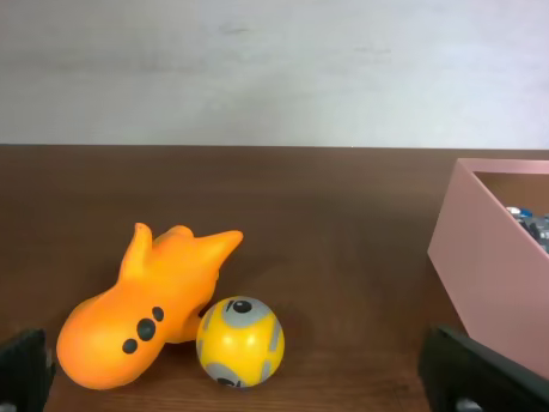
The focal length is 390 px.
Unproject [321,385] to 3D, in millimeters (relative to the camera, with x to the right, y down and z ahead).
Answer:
(31, 122, 266)

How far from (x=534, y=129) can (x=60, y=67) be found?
2.358 feet

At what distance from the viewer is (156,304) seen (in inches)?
10.06

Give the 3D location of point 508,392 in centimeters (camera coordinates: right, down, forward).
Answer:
(4.0, 3.2, 6.9)

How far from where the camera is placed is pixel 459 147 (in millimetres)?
637

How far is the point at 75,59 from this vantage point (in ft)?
1.77

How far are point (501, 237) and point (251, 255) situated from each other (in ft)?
0.68

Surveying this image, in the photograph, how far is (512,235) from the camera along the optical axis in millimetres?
267

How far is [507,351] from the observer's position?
10.44 inches

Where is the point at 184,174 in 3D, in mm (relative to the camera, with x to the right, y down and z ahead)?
(-125, -44, 528)

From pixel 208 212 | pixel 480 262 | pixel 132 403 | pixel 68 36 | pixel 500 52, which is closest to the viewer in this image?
pixel 132 403

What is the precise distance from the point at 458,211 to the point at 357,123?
11.92 inches

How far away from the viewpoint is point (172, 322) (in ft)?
0.86

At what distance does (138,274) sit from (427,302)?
0.788 feet

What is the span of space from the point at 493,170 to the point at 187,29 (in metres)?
0.42

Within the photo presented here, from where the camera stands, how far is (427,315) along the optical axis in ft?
1.08

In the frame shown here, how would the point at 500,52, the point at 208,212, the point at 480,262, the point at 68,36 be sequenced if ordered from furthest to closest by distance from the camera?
the point at 500,52
the point at 68,36
the point at 208,212
the point at 480,262

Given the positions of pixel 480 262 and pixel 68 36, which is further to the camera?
pixel 68 36

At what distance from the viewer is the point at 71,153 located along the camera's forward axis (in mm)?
573

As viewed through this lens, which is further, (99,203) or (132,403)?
(99,203)

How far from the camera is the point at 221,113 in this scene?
59.0 cm

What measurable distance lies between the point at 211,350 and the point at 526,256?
0.667ft

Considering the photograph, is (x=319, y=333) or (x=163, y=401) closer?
(x=163, y=401)
